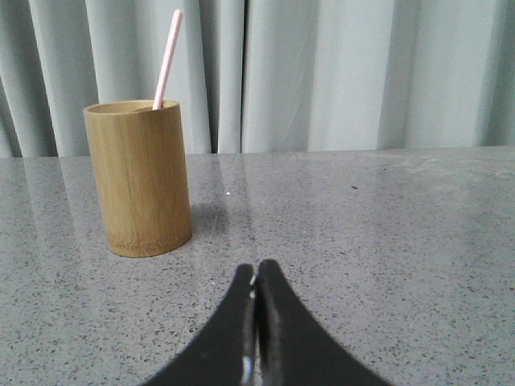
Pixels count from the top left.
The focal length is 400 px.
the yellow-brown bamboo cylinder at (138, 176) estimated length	15 cm
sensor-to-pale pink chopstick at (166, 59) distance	38 cm
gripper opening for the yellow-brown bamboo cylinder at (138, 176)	8 cm
